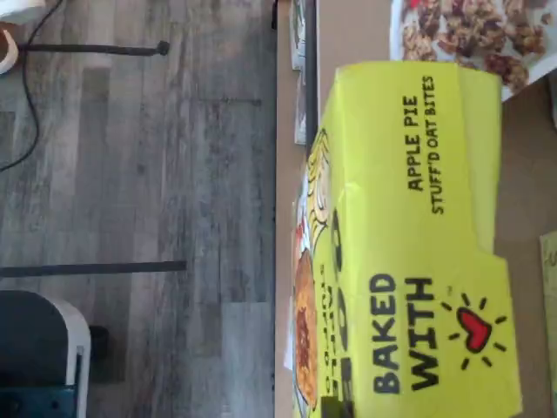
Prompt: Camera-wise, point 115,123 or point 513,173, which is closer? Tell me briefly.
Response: Checking point 115,123 against point 513,173, the one with less depth is point 513,173.

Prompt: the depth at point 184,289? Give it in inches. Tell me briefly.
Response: Point 184,289 appears at a camera distance of 40.0 in.

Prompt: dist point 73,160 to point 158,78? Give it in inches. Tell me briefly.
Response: The real-world distance between point 73,160 and point 158,78 is approximately 9.7 in.

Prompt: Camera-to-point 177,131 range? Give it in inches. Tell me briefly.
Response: The distance between the lens and point 177,131 is 43.1 in.

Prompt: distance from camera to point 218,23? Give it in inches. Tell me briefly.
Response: The distance between the lens and point 218,23 is 45.7 in.

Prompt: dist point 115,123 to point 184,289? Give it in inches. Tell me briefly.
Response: The real-world distance between point 115,123 and point 184,289 is approximately 14.8 in.

